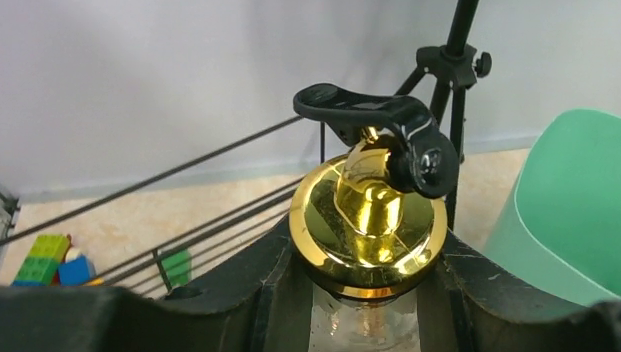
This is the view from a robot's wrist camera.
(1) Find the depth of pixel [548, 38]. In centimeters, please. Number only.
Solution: 59.7
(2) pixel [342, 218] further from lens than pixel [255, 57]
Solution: No
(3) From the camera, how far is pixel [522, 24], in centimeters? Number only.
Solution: 57.3
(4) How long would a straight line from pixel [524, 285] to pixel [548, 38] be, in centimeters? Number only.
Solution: 65.0
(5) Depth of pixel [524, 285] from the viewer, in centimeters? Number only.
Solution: 7.5
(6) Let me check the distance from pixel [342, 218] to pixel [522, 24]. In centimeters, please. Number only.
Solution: 59.9
